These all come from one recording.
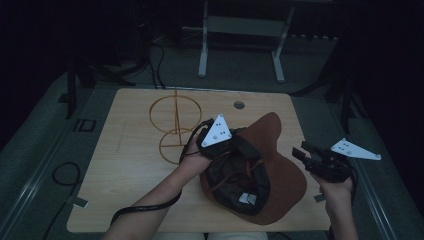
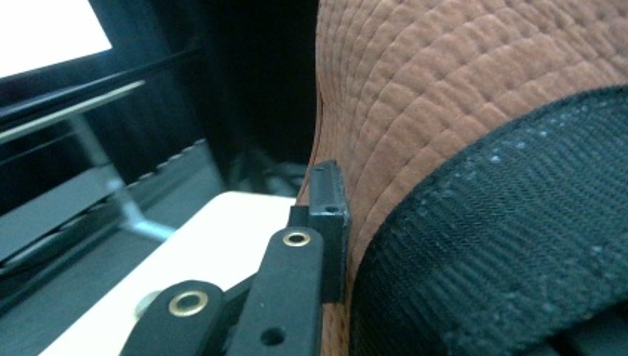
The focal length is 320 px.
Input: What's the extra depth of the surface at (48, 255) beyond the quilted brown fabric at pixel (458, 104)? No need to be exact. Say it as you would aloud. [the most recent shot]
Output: one hundred sixty-one centimetres
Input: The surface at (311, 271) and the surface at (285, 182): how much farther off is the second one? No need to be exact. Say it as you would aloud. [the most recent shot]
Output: one hundred fifty-two centimetres
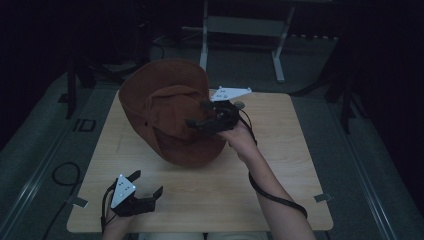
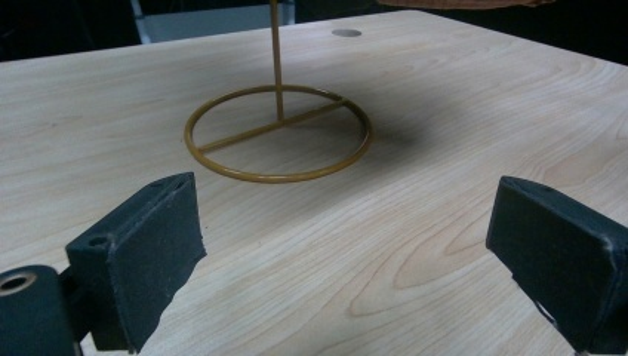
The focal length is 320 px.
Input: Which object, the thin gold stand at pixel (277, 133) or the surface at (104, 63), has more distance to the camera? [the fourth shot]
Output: the surface at (104, 63)
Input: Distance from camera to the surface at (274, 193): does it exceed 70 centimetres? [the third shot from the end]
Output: yes
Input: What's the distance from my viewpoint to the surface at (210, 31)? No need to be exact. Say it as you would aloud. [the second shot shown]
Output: one hundred twenty-five centimetres
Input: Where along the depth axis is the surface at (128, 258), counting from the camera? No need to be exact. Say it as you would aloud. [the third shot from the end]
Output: one hundred fifty-three centimetres
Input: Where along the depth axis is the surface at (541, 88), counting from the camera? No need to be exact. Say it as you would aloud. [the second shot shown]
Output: seven centimetres
